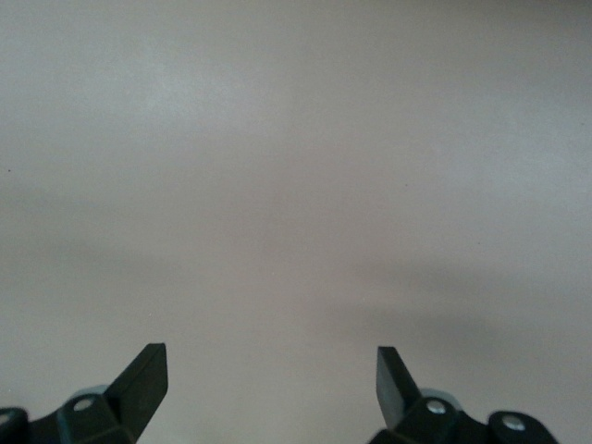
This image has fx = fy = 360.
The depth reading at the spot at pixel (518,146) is 467 mm.
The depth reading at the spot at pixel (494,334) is 510 mm.
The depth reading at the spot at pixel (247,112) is 478 mm.
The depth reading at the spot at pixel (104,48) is 474 mm.
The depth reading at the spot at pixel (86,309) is 536 mm.
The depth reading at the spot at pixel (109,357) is 547 mm.
